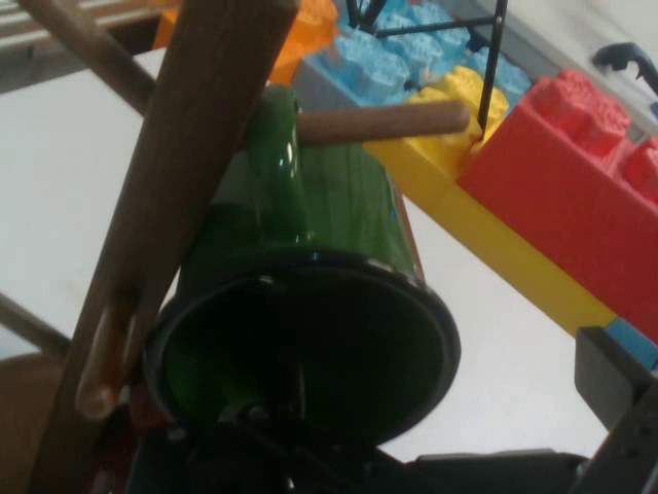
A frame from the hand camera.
Locate a peg with one point.
=> [387, 120]
From the camera, how far is point [345, 391]? A rough figure will do. Reply in plain English.
=> Around 21 cm.
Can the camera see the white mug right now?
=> no
which of point [258, 145] and point [598, 207] does the camera see from farther away
Reply in plain English.
=> Point [598, 207], by depth.
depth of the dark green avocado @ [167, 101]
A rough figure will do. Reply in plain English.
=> I don't see any dark green avocado in this image.
